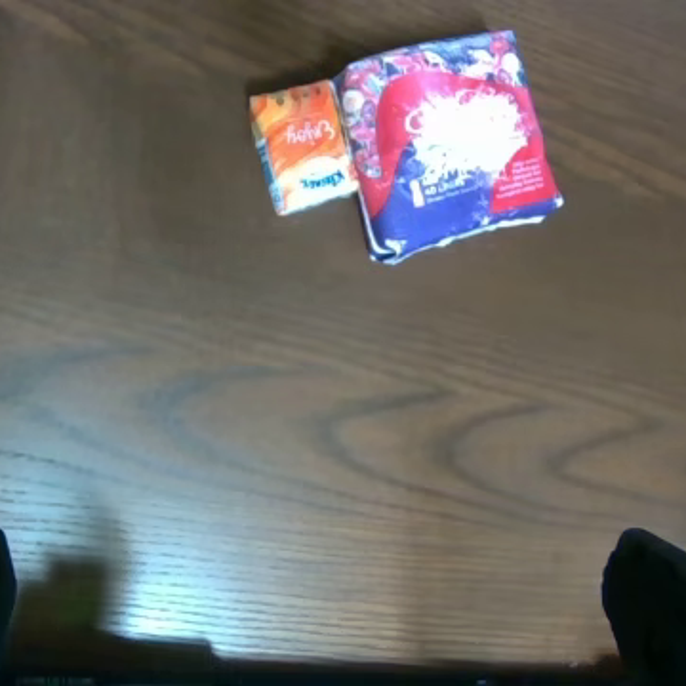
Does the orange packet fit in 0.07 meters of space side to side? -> Yes.
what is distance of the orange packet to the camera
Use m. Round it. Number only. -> 0.39
